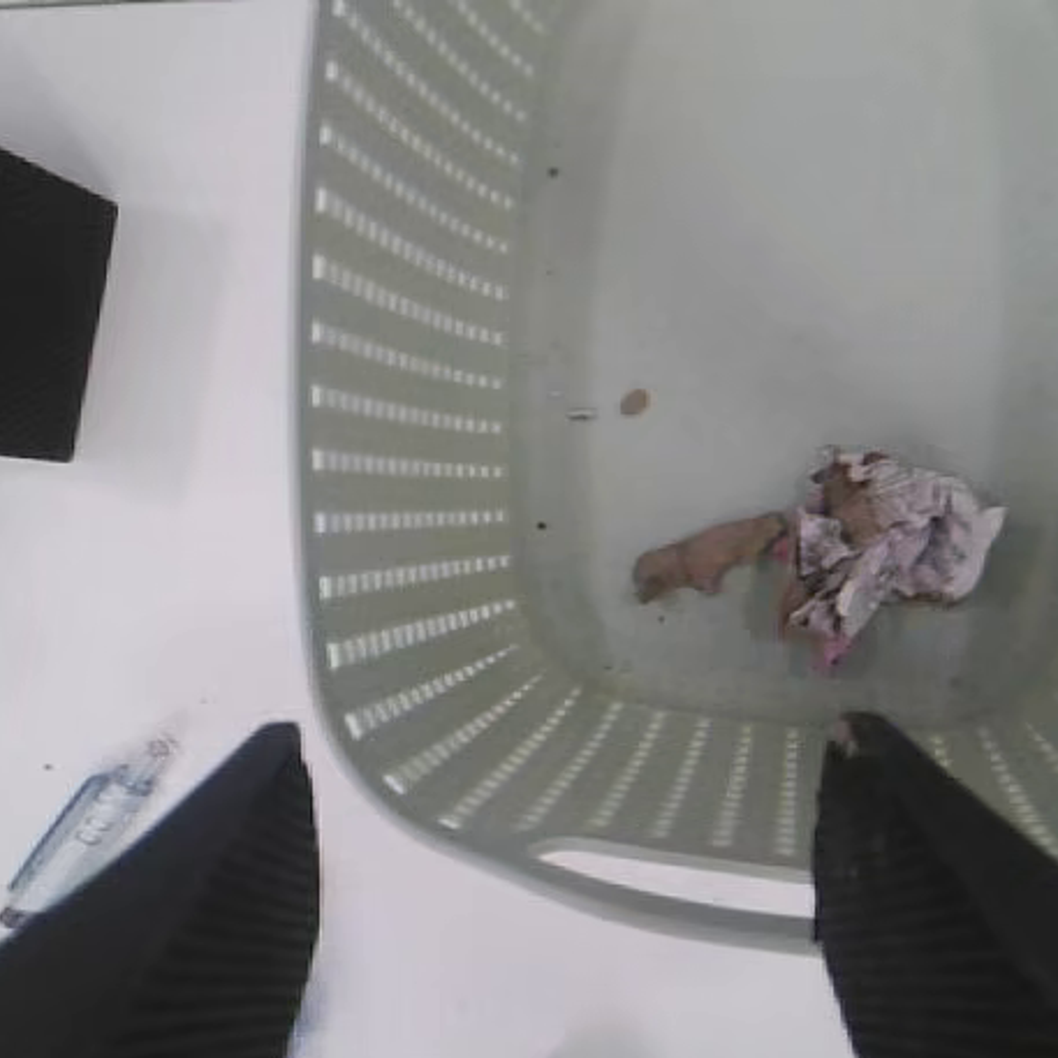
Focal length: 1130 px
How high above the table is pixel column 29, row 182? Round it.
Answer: around 3 centimetres
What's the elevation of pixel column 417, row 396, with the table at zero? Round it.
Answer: around 5 centimetres
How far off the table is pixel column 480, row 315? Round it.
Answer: around 2 centimetres
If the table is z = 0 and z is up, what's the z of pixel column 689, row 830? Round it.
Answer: around 7 centimetres
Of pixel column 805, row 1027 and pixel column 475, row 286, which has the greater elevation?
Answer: pixel column 475, row 286
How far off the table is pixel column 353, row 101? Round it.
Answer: around 8 centimetres
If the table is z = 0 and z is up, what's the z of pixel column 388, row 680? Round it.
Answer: around 7 centimetres
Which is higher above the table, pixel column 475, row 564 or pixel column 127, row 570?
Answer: pixel column 475, row 564
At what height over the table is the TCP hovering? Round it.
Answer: around 15 centimetres
